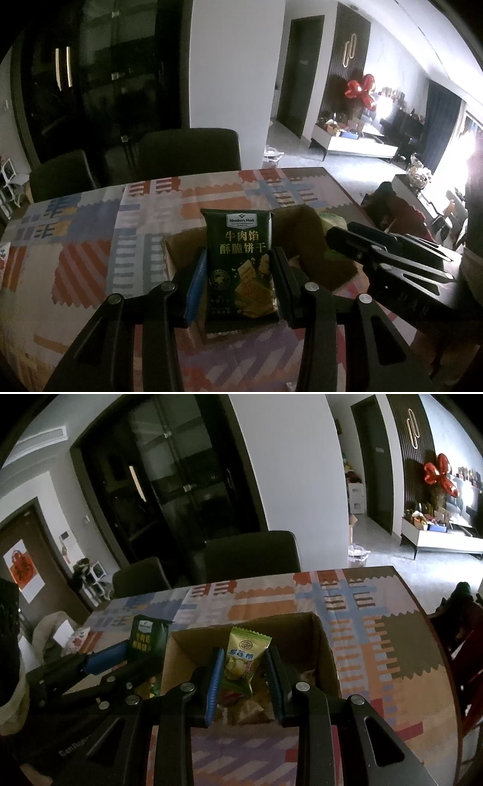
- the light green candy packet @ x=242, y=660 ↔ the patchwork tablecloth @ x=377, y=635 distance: 14.5 in
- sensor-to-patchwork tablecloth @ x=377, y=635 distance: 13.1 in
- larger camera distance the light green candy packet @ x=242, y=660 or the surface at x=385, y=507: the surface at x=385, y=507
